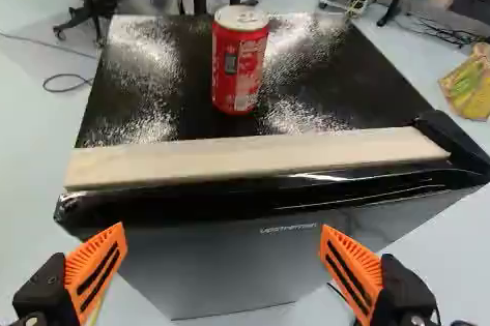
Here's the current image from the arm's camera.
Query: Measured side to side, is the red can at pixel (240, 66) larger than 3 centimetres? Format: JSON
Result: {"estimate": true}
Query: what length is the pale strip at pixel (254, 157)
(Unit: centimeters) Format: JSON
Result: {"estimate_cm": 42.8}
Query: How far is it from the red can at pixel (240, 66) over to the pale strip at pixel (254, 157) (centimeters)? Format: JSON
Result: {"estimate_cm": 9.7}
Query: Depth of the red can at pixel (240, 66) from the viewer (centimeters)? Format: JSON
Result: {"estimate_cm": 25.8}
Query: Please report the distance between the lens and the pale strip at pixel (254, 157). (Unit: centimeters) Format: JSON
Result: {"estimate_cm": 27.6}
